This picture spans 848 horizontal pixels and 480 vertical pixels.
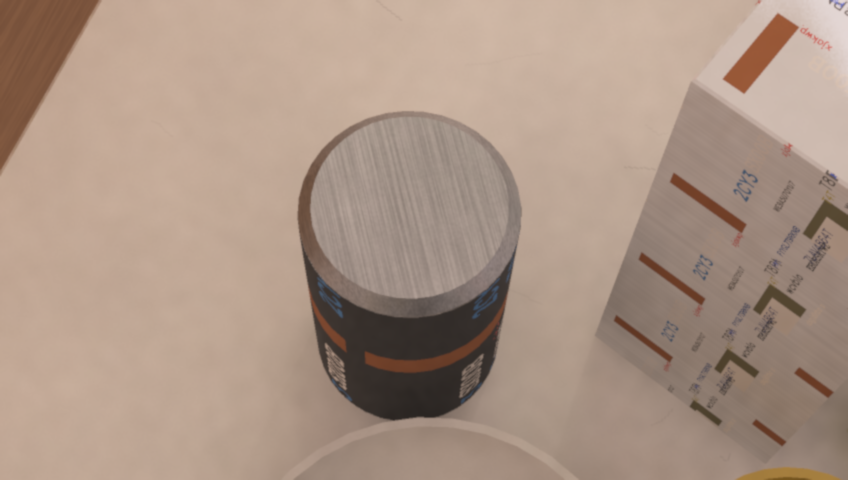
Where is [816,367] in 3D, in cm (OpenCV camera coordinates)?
(11.7, 3.8, 44.1)

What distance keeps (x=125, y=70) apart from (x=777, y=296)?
0.286m

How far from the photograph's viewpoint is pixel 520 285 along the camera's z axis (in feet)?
1.819

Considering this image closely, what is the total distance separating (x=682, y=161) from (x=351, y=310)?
0.346 feet

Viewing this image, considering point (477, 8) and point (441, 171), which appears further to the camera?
point (477, 8)

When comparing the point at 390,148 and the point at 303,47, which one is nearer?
the point at 390,148

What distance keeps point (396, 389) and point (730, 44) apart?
18.0cm

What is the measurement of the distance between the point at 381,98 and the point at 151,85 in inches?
3.57

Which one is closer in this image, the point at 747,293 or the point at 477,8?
the point at 747,293

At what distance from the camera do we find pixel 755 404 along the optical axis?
494 millimetres

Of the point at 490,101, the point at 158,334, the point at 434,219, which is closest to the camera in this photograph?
the point at 434,219

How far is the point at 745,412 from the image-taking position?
1.657 feet

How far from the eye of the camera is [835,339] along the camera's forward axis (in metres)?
0.419

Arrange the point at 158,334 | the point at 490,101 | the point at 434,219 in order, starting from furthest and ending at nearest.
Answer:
the point at 490,101
the point at 158,334
the point at 434,219

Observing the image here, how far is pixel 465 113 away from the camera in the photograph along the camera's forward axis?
0.581 meters

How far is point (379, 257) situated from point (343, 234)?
0.042 ft

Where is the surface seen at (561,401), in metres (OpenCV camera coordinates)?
(0.050, 0.059, 0.538)

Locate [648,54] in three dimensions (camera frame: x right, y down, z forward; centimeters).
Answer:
(9.0, -7.4, 59.3)

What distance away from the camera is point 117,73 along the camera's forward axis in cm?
58.6

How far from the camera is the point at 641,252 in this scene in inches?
18.20

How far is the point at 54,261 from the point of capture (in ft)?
1.823

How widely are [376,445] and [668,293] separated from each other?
109 millimetres

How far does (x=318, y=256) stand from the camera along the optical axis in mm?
428
